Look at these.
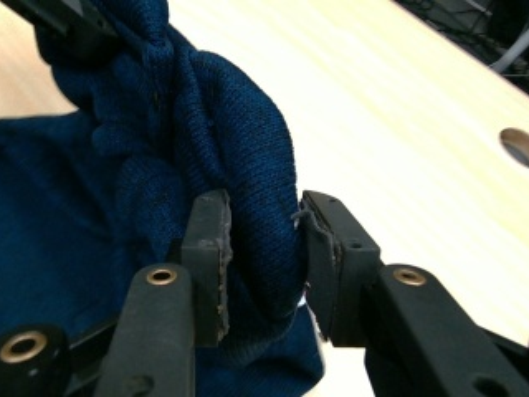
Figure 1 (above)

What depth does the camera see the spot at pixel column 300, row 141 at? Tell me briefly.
Close to 27.1 centimetres.
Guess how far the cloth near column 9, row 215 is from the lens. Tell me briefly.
Depth: 17.6 centimetres.
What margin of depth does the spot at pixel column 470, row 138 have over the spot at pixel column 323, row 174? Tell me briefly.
7.0 centimetres.
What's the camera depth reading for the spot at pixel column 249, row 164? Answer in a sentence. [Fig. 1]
Its depth is about 9.3 centimetres.
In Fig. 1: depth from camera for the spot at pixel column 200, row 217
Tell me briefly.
Roughly 8.2 centimetres from the viewpoint.
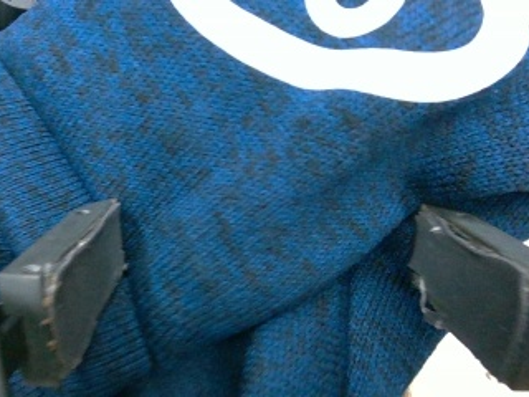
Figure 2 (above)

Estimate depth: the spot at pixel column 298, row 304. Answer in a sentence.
It's about 9.7 centimetres away.
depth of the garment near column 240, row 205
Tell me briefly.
11.0 centimetres, roughly.
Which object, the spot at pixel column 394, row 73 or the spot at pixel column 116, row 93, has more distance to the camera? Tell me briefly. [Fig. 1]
The spot at pixel column 394, row 73.
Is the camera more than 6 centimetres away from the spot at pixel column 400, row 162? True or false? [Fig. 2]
true
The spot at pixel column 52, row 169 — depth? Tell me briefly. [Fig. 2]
Close to 9.4 centimetres.
